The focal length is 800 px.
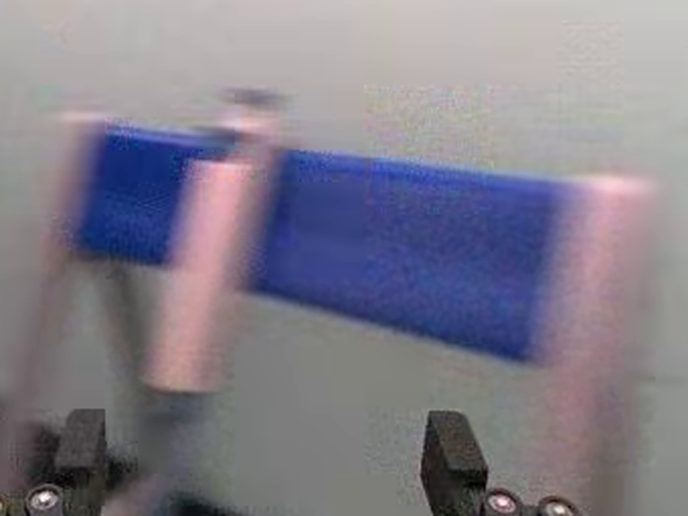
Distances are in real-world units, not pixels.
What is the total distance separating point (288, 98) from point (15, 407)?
9.40 inches

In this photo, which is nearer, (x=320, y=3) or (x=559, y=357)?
(x=559, y=357)

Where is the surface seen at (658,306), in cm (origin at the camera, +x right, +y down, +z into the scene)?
(14.8, 2.2, 40.8)

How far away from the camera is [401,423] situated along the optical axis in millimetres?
488

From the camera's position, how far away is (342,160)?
0.353 metres

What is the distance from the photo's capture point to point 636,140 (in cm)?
39.6

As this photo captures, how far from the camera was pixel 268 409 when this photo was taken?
0.533 meters

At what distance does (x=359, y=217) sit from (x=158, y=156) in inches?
4.69

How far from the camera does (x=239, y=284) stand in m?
0.360

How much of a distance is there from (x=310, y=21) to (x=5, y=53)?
0.286m

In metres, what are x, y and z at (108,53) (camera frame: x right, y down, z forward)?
(-0.169, -0.146, 0.545)

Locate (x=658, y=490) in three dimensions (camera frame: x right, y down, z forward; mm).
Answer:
(151, 112, 425)

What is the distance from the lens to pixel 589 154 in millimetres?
408

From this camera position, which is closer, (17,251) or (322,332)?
(322,332)

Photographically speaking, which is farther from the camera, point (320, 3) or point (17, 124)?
point (17, 124)

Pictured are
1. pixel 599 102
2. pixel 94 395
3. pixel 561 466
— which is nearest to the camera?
pixel 561 466

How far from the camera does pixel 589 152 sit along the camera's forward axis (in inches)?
16.05

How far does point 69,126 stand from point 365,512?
294 mm

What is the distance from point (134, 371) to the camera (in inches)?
20.28

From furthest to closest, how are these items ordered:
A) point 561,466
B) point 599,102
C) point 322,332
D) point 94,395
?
point 94,395 → point 322,332 → point 599,102 → point 561,466

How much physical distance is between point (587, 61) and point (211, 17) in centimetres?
23.3

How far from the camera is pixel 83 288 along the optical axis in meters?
0.601

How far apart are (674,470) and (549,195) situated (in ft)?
0.615
